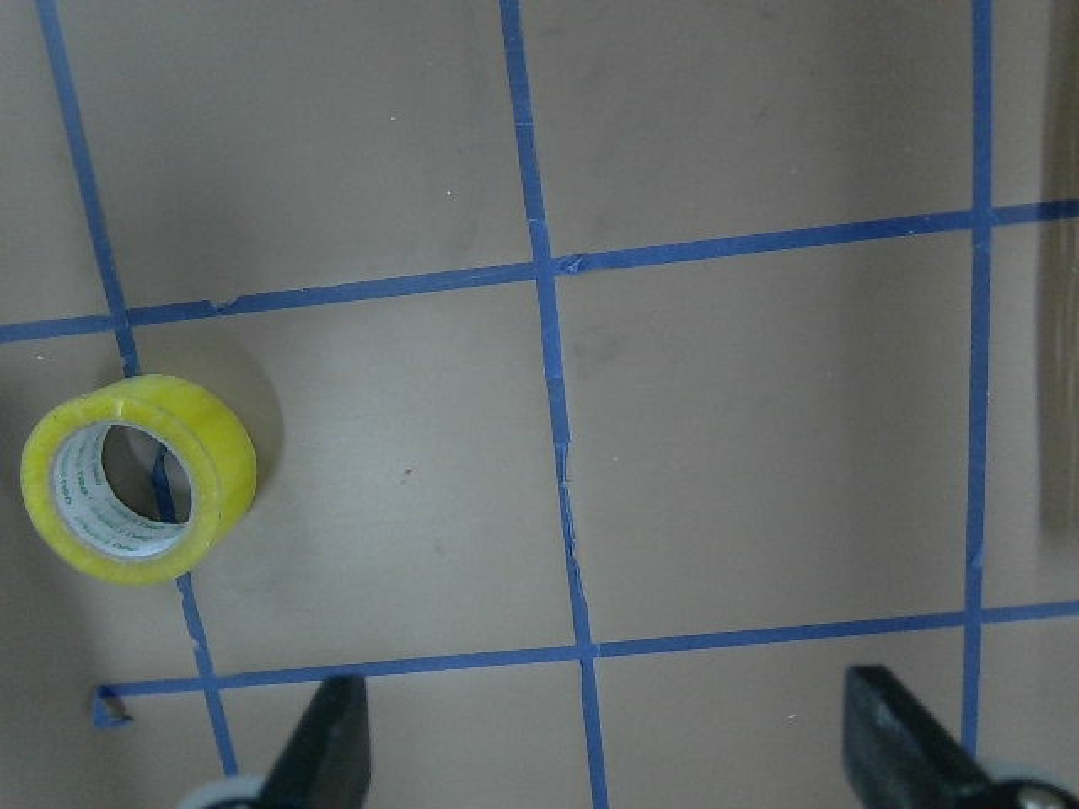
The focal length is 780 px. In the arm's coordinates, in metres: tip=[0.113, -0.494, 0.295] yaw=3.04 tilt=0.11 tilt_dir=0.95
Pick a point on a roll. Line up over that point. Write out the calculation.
Roll: at (107, 540)
Going straight down, the gripper lands at: (593, 407)
Offset right in the picture ≈ -0.279 m
Offset up in the picture ≈ -0.071 m
Picture right, in the arm's axes = (cos(yaw), sin(yaw)) = (cos(3.04), sin(3.04)) = (-0.995, 0.101)
Picture up, in the arm's axes = (-sin(yaw), cos(yaw)) = (-0.101, -0.995)
Move = offset right × picture right + offset up × picture up = -0.279 × (-0.995, 0.101) + (-0.071) × (-0.101, -0.995) = (0.285, 0.042) m
New position = tip + move = (0.113, -0.494) + (0.285, 0.042) = (0.398, -0.452) m
Distance to move = √(0.285² + 0.042²) = 0.288 m
Lined up to begin with (within 0.02 m)? 0.288 ≥ 0.02, so no
